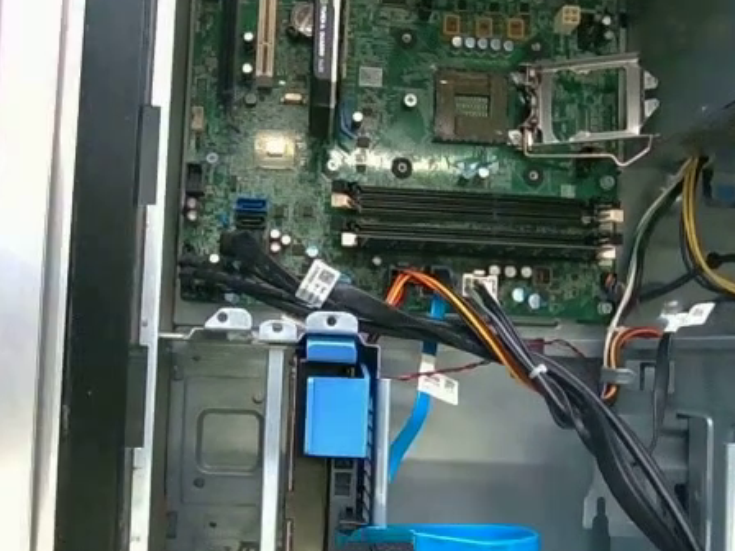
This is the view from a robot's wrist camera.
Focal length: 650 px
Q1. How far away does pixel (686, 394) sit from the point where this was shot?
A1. 30.4 centimetres

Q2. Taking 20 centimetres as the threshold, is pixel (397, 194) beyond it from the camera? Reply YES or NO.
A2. YES

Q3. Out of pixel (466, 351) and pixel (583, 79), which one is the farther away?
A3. pixel (583, 79)

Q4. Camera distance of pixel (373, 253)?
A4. 35.7 centimetres

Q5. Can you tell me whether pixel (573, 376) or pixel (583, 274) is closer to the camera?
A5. pixel (573, 376)

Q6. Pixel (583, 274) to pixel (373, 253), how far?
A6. 12.1 centimetres

